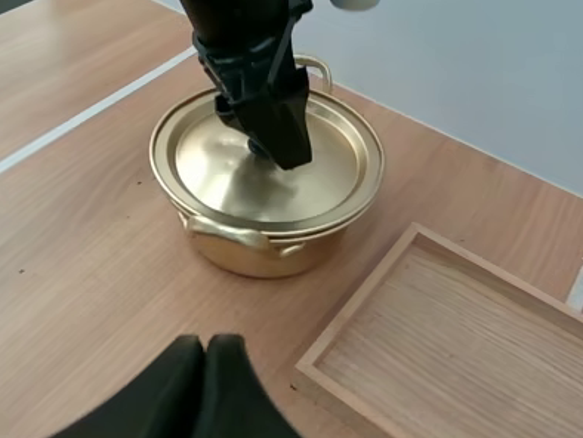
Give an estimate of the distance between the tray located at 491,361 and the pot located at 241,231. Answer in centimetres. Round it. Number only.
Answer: 19
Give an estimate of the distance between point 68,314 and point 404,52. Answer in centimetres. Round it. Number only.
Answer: 37
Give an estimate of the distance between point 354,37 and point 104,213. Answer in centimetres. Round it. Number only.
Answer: 29
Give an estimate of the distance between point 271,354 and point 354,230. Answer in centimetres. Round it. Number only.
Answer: 13
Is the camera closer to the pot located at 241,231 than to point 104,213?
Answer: yes
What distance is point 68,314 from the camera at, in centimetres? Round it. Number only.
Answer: 39
